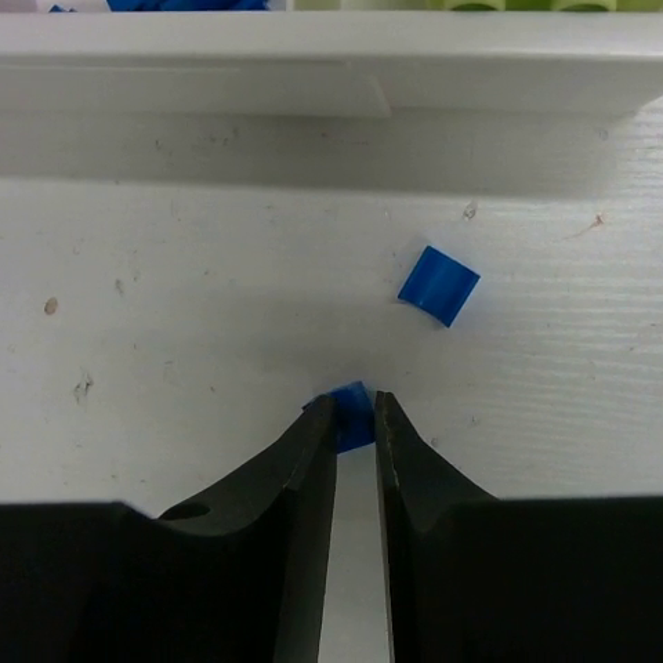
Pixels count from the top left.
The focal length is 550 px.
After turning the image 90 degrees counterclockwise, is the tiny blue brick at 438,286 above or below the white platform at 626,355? Below.
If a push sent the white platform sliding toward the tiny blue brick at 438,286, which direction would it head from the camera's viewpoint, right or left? Left.
